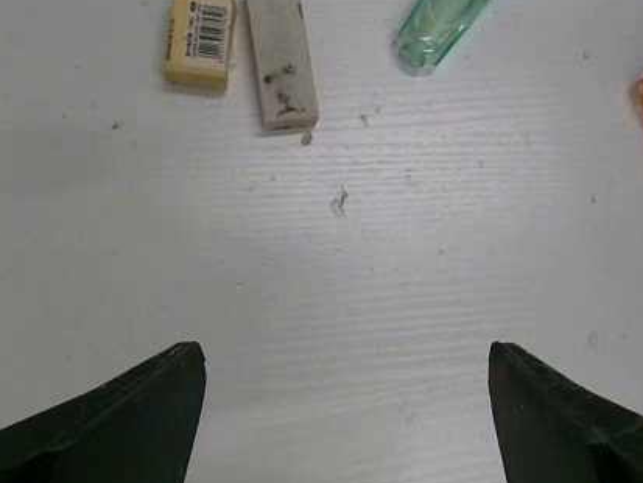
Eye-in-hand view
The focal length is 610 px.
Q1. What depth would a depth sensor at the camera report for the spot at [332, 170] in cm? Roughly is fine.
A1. 24 centimeters

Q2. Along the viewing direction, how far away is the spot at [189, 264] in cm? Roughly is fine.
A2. 23 centimeters

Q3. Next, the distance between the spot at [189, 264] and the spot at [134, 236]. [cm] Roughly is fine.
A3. 2 centimeters

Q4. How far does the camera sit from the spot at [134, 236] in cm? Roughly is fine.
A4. 23 centimeters

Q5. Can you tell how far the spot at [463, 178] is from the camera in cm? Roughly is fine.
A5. 25 centimeters

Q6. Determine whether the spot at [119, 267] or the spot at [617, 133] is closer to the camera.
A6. the spot at [119, 267]

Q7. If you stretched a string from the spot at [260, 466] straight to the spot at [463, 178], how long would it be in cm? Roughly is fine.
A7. 14 centimeters

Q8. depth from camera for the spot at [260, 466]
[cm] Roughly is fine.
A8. 22 centimeters

